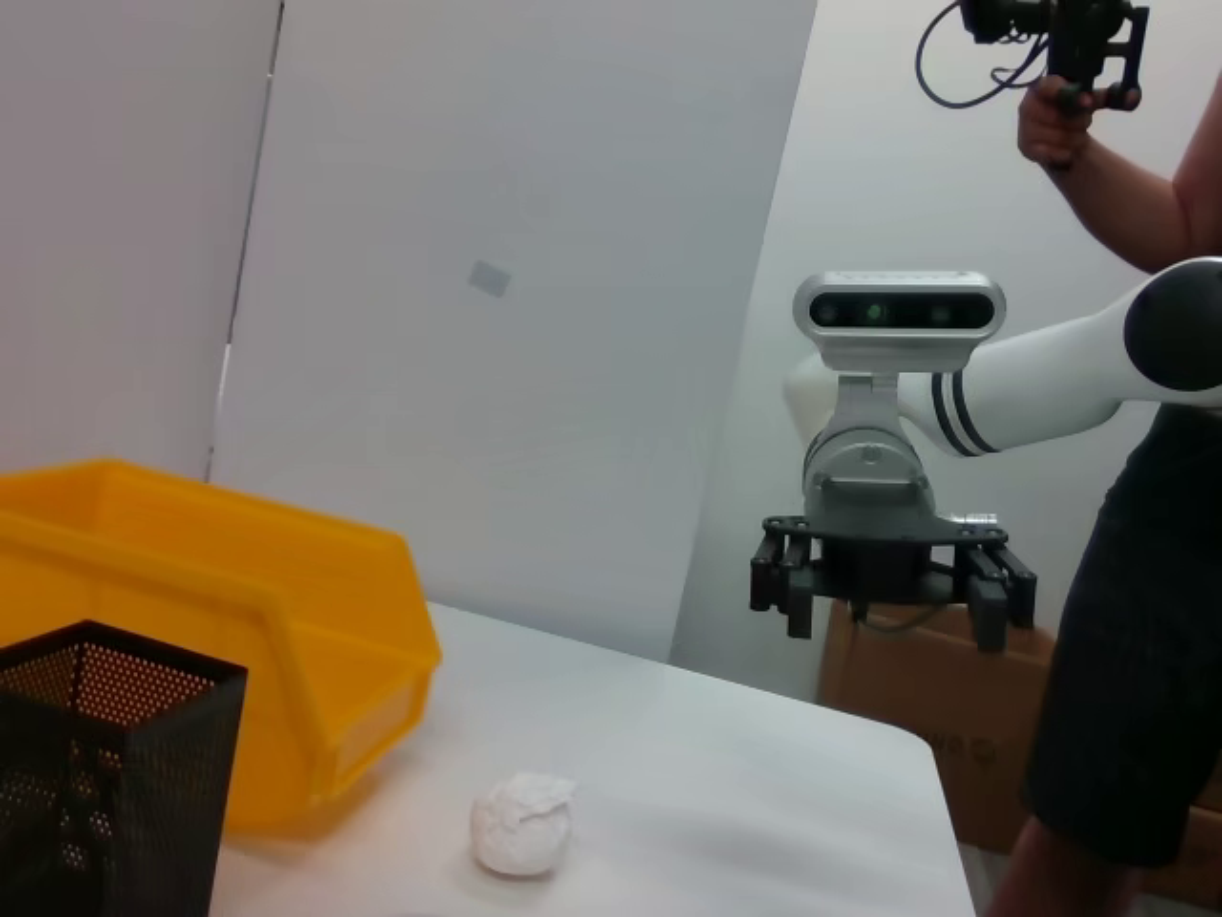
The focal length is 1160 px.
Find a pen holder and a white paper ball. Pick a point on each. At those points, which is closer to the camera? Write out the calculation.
Pen holder: at (105, 782), depth ≈ 36.4 cm
White paper ball: at (522, 826), depth ≈ 52.6 cm
Comparison: 36.4 < 52.6
Answer: pen holder
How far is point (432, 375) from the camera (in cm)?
91.1
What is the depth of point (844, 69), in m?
2.67
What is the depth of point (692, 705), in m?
0.80
